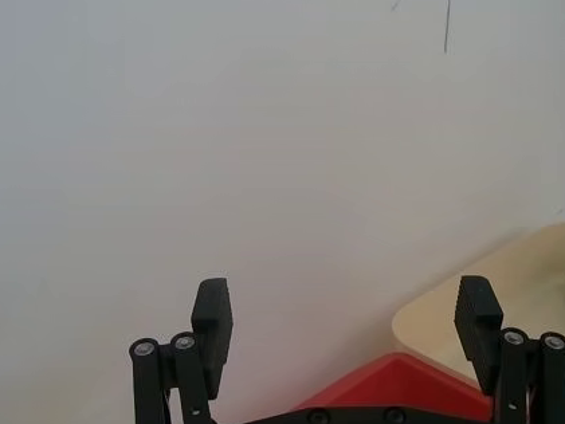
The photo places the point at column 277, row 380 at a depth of 0.452 m.
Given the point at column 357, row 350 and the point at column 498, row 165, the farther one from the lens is the point at column 498, row 165.
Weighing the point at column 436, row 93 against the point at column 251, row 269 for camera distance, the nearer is the point at column 251, row 269.
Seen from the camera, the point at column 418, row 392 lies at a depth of 0.438 m.
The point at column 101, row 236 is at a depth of 0.341 m.
